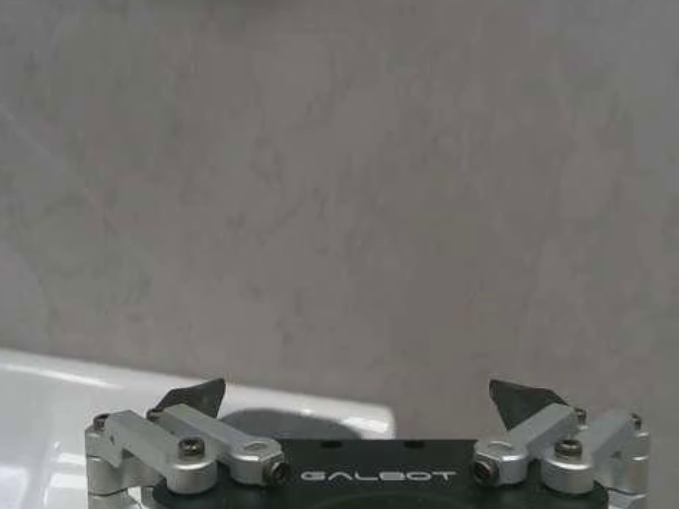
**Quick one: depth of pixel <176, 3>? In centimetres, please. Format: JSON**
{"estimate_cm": 29.6}

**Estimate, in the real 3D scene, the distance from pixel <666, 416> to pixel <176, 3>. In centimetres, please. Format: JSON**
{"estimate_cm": 40.5}

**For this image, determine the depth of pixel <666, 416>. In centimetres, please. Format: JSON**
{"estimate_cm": 38.3}

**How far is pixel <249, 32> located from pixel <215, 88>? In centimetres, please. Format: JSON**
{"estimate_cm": 3.5}

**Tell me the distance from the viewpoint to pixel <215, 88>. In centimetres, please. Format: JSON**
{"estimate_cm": 30.7}

